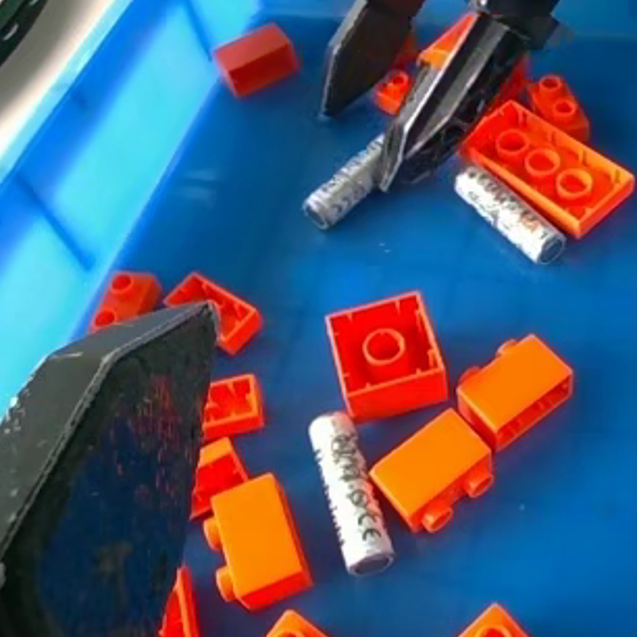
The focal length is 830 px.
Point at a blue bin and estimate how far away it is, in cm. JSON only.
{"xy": [625, 533], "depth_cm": 21.9}
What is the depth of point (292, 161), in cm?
31.4
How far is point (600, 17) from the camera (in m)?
0.326
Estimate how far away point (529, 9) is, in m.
0.260
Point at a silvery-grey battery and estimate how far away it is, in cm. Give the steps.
Position in the image: (361, 531)
Edge pixels: (329, 415), (373, 572)
Apparent span = sqrt((373 - 329)**2 + (572 - 415)**2) = 163 px
Actual span ~ 4.5 cm
Depth = focal length * actual span / apparent span = 830 * 4.5 / 163 = 22.9 cm
